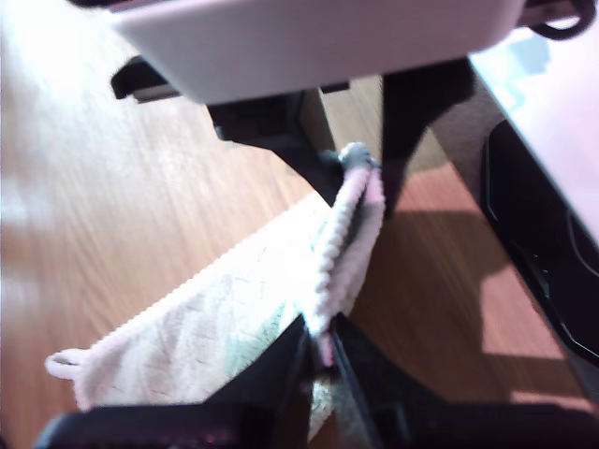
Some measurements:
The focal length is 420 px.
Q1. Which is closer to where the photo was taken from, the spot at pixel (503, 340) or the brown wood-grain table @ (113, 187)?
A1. Closer: the spot at pixel (503, 340)

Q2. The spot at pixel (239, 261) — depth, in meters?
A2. Close to 0.25 meters.

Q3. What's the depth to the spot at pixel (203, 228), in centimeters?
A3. Roughly 29 centimeters from the viewpoint.

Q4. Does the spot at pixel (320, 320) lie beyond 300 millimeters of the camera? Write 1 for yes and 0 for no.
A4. 0

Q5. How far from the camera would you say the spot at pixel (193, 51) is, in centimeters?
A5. I'd say 7 centimeters.

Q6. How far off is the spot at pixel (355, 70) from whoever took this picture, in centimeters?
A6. 7 centimeters or so.

